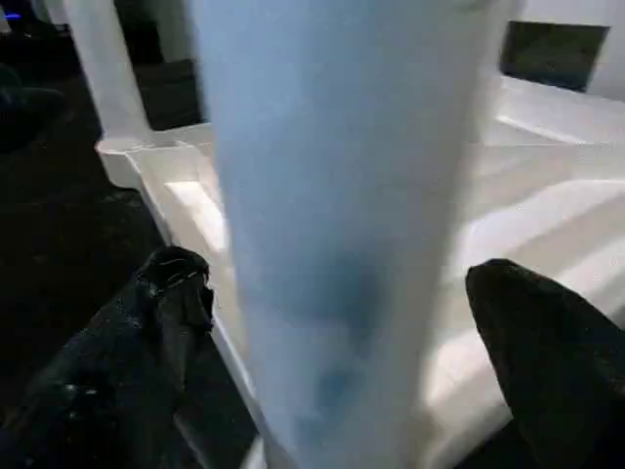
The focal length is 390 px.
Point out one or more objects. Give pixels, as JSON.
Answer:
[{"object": "near-corner leg", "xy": [332, 196]}]

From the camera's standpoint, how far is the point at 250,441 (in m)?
0.178

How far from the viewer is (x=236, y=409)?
0.628 feet

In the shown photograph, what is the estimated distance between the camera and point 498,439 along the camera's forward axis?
17.6 centimetres
